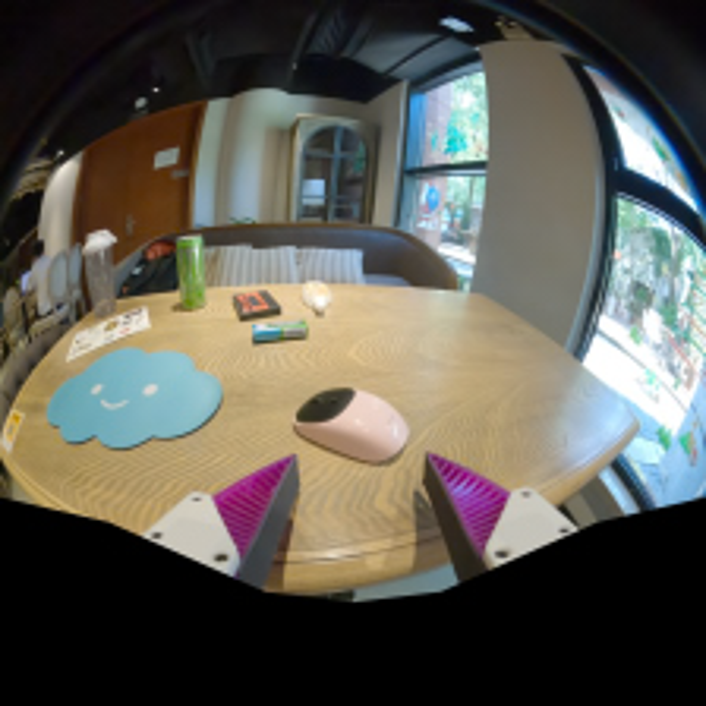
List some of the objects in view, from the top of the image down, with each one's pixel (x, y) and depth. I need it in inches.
glass door cabinet: [332, 171], 86.7 in
green can: [190, 250], 17.2 in
brown leather sofa: [386, 250], 59.2 in
striped cushion: [341, 266], 51.9 in
striped cushion: [225, 266], 47.5 in
striped cushion: [269, 266], 49.1 in
white light bulb: [316, 294], 21.3 in
blue green small box: [288, 329], 15.7 in
pink computer mouse: [364, 427], 8.9 in

